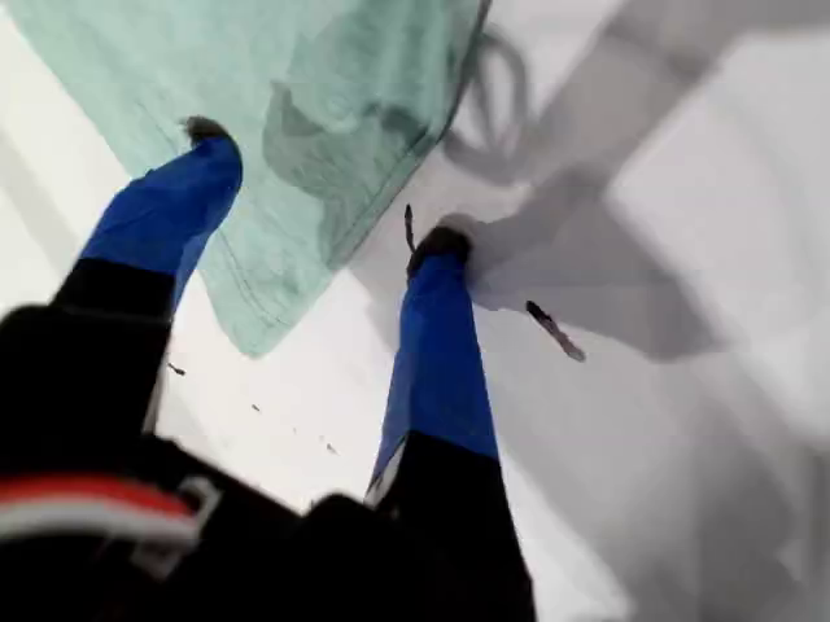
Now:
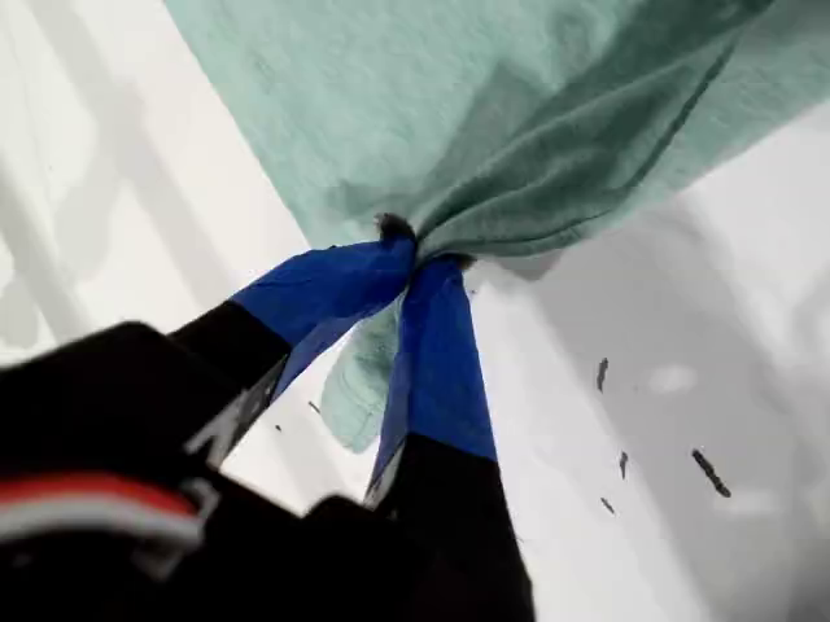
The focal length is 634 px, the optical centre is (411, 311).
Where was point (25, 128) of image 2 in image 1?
out of view
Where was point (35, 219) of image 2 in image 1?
out of view
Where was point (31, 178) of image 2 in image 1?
out of view
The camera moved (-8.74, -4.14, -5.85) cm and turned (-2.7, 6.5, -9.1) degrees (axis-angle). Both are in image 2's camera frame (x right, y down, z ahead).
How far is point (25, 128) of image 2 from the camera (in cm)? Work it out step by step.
Match in image 1: out of view, so can't triangulate
Depth by eye ≈ 37.6 cm
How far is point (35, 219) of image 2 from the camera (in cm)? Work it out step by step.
Match in image 1: out of view, so can't triangulate
Depth by eye ≈ 39.9 cm
